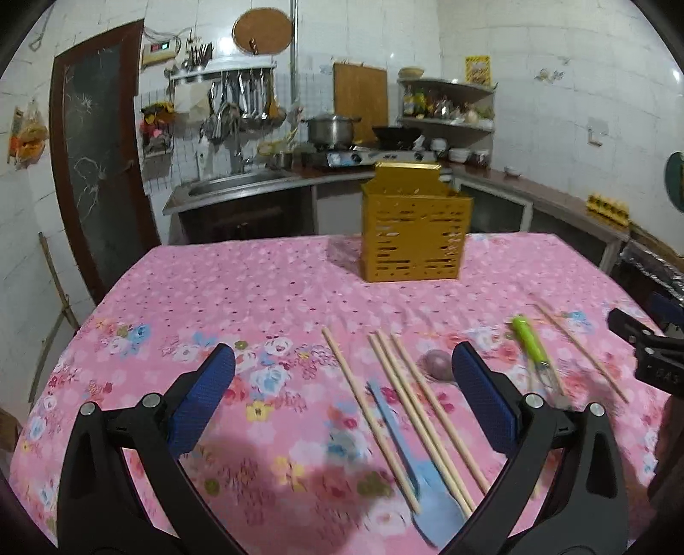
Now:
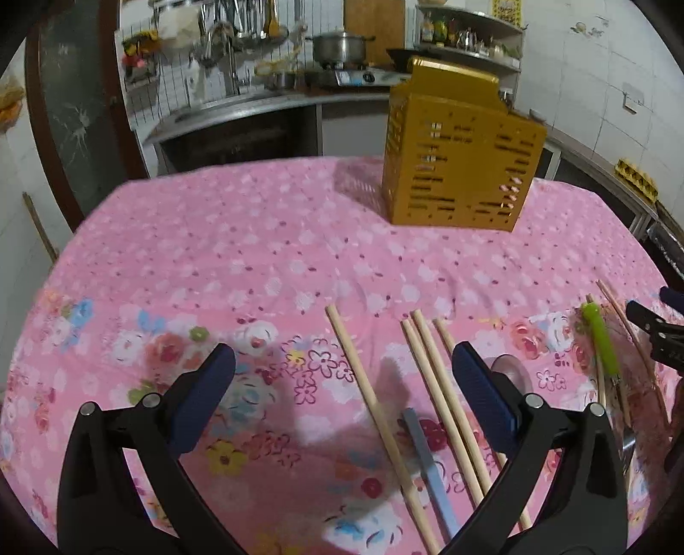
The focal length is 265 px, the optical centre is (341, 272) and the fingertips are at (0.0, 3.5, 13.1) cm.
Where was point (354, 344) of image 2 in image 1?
[339, 348]
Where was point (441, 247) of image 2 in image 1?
[398, 293]
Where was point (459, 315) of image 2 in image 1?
[407, 331]
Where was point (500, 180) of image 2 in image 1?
[440, 242]
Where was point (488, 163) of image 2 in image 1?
[429, 232]
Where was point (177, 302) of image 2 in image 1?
[224, 327]
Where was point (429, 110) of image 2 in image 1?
[382, 203]
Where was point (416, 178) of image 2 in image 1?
[378, 249]
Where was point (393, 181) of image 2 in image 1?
[366, 252]
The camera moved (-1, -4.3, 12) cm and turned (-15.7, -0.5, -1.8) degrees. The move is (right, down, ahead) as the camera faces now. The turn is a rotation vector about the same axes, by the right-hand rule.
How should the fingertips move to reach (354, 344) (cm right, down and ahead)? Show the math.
In image 1: (339, 348)
Lens distortion: small
Without the rotation = (339, 348) rotated by (15.7, 0.5, 1.8) degrees = (340, 273)
Parallax in y = 273 - 344 = -71 px
Pixels from centre = 273 - 272 = 1 px
Depth = (focal length * move down - pixels from centre * move ahead) / parallax = (265 * (-4.3) - 1 * 12) / (-71) = (-1139.5 - 12) / (-71) = -1151.5 / (-71) = 16.2 cm
Right of the camera: about 0.8 cm
Down from the camera: about 4.6 cm
Offset = (right, down, depth) - fingertips = (0.8, 4.6, 16.2) - (0.0, 3.5, 13.1) = (0.8, 1.1, 3.1) cm
Would closing now pinch that exact spot? no
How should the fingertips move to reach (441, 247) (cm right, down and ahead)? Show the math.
In image 1: (398, 293)
Lens distortion: too large to triangulate
Estimated depth: about 23.2 cm
Right of the camera: about 9.2 cm
Down from the camera: about -2.3 cm
Offset = (right, down, depth) - fingertips = (9.2, -2.3, 23.2) - (0.0, 3.5, 13.1) = (9.2, -5.8, 10.1) cm
Would closing now pinch that exact spot? no
